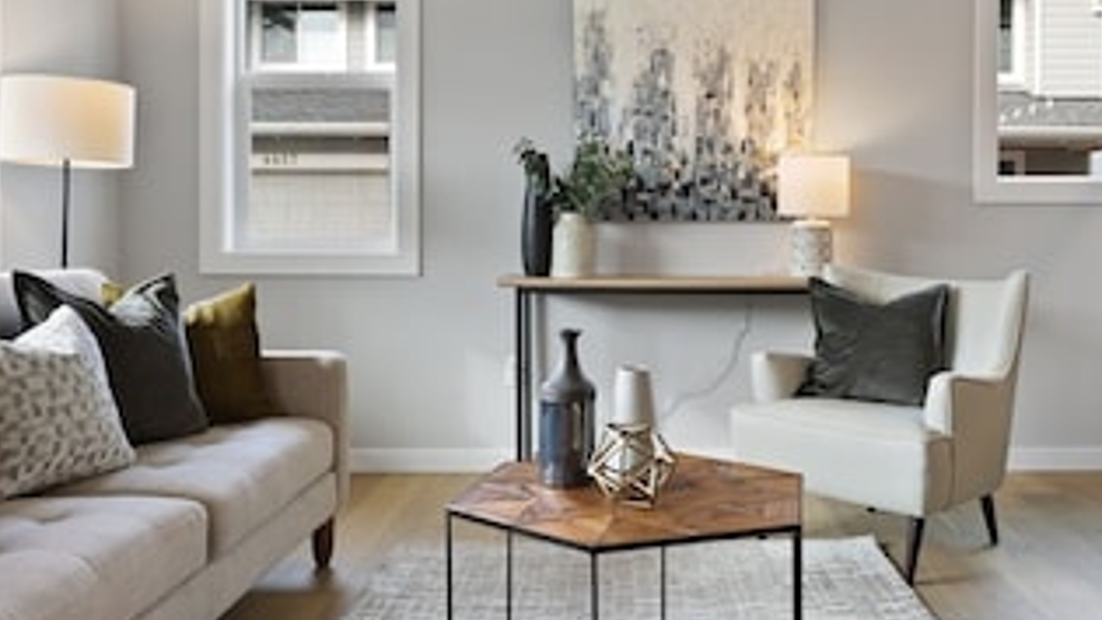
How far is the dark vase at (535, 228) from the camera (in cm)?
425.0
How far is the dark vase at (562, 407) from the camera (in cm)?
236.3
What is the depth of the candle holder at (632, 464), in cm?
230.5
